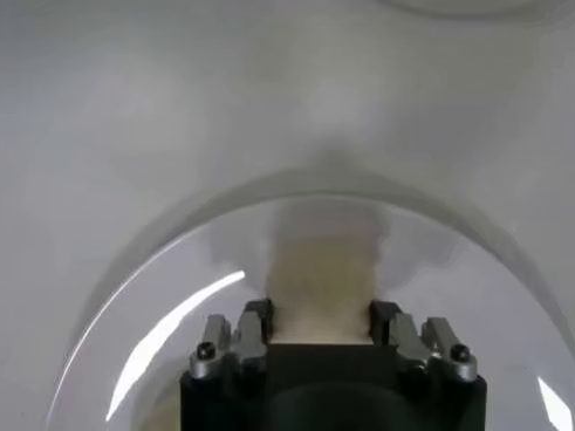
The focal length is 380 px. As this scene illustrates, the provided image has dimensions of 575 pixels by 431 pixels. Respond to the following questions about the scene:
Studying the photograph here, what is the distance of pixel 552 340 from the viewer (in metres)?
0.220

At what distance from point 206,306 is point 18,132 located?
0.169 meters

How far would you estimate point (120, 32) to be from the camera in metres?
0.258

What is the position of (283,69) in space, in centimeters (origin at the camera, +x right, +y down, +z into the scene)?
(-0.2, -9.6, 25.4)

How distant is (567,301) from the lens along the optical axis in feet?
0.793

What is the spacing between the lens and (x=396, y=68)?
252 mm

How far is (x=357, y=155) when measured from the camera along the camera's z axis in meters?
0.250

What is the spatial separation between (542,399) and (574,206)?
12.5cm

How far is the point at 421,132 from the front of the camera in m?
0.249

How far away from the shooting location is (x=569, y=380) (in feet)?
0.726

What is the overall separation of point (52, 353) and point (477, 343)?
267 millimetres

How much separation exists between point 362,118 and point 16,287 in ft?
0.813

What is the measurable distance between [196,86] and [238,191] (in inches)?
2.97

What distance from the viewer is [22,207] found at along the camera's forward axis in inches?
9.95

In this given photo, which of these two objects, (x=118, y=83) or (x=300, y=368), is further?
(x=118, y=83)

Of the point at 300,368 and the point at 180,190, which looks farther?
the point at 180,190

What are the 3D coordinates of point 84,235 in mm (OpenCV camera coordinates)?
(-130, 13, 251)

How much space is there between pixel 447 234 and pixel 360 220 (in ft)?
0.173

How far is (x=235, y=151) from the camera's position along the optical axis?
252mm

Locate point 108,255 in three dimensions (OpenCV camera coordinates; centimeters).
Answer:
(-11.5, 2.6, 24.9)
